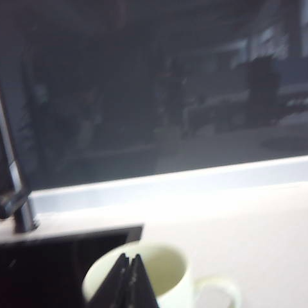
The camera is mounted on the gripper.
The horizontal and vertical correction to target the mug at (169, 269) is 1 in to the right and 6 in down.
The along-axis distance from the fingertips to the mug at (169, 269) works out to 4 in.
